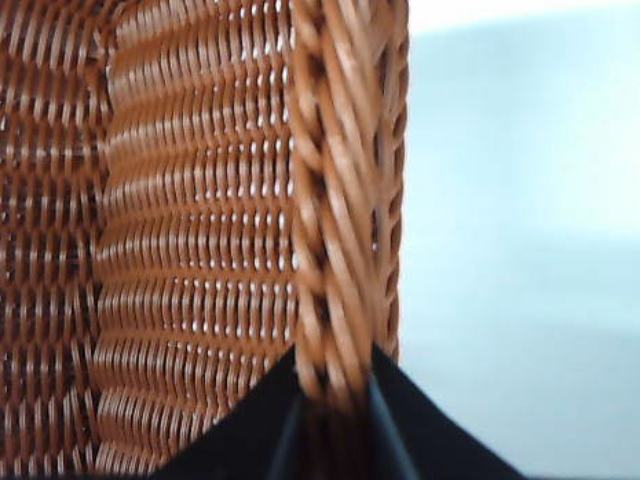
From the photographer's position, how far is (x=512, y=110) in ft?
1.108

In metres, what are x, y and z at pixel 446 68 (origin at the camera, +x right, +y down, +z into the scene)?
(0.075, -0.102, 0.368)

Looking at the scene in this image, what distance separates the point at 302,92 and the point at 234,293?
0.107m

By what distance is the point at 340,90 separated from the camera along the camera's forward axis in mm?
108

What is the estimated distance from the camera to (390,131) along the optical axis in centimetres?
12.1

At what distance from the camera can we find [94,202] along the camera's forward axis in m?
0.256

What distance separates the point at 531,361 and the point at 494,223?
7.3 centimetres

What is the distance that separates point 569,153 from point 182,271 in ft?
0.678

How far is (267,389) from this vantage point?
4.15 inches

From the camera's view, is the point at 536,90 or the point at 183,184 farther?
the point at 536,90

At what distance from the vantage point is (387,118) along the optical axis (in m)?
0.121

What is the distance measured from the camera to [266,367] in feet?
0.632

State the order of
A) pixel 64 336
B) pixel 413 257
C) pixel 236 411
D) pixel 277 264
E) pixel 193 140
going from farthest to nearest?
pixel 413 257 > pixel 64 336 > pixel 193 140 > pixel 277 264 > pixel 236 411

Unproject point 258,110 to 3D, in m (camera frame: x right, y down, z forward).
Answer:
(-0.020, -0.042, 0.204)

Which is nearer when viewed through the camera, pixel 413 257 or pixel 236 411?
pixel 236 411

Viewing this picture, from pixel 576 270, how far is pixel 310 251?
0.219 meters

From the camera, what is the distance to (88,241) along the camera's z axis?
255mm

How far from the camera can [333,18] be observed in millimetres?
108

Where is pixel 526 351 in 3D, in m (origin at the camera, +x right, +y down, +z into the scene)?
(0.095, 0.052, 0.286)

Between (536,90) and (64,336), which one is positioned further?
(536,90)

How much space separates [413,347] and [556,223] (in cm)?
9.3

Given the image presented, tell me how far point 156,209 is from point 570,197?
199 millimetres

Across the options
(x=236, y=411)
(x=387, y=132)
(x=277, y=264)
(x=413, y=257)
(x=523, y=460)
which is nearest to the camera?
(x=236, y=411)
